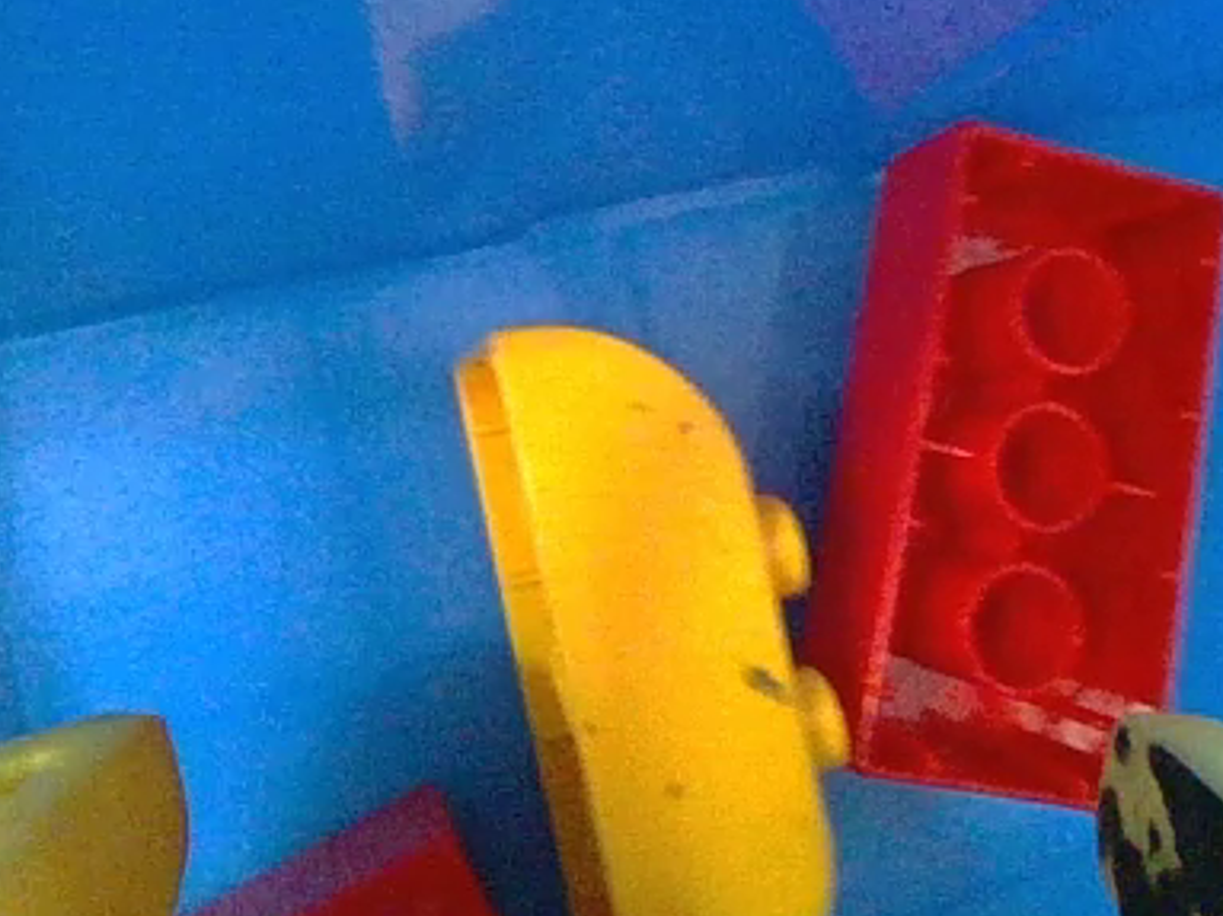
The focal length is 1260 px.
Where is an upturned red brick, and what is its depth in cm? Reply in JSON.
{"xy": [1039, 464], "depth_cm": 12.4}
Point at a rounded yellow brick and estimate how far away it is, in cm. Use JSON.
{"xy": [640, 659], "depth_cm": 10.3}
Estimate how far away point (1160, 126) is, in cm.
15.6
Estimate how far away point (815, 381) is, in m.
0.142
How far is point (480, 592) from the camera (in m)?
0.131
